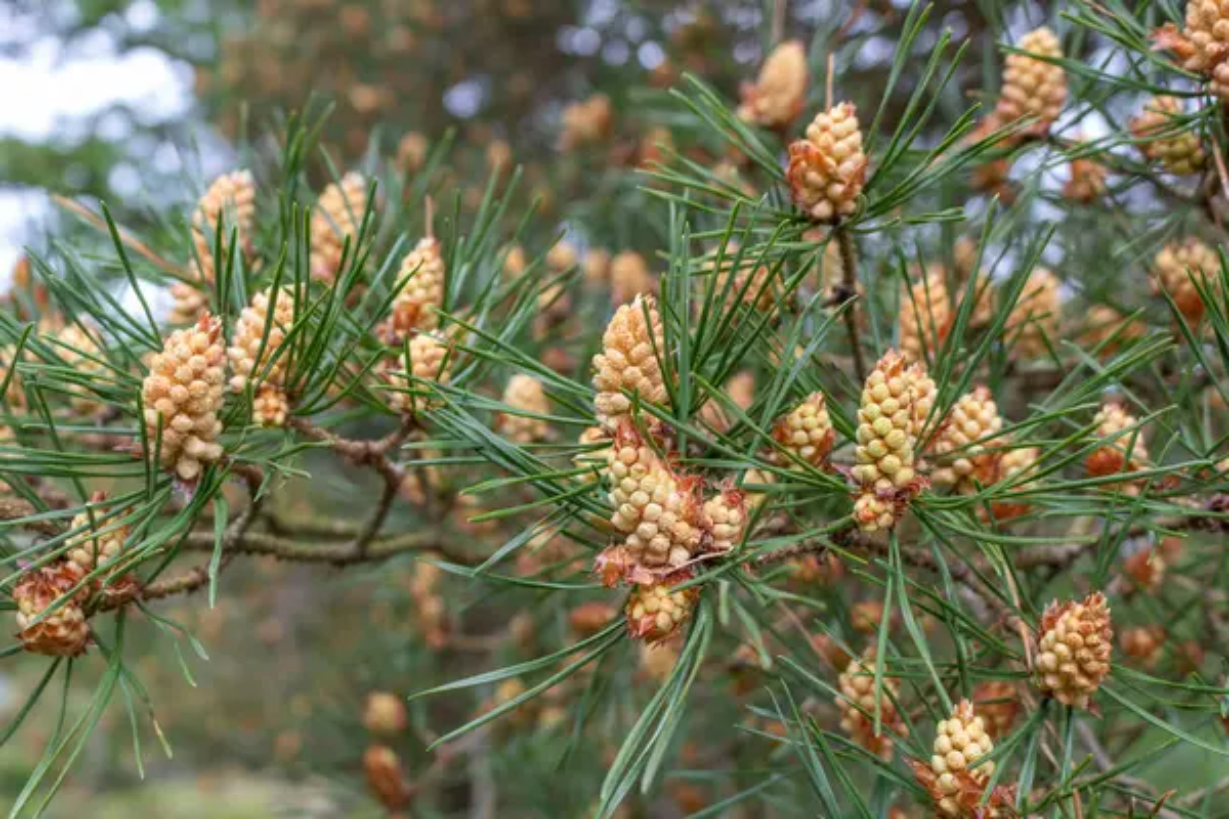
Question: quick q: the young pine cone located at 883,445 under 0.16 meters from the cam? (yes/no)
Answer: no

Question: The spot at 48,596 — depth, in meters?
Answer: roughly 0.304 meters

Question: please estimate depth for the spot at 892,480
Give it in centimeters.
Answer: roughly 28.3 centimeters

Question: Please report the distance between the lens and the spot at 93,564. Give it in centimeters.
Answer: roughly 30.8 centimeters

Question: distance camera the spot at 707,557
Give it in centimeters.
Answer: roughly 28.2 centimeters

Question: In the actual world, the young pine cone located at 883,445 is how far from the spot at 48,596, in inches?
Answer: roughly 6.1 inches

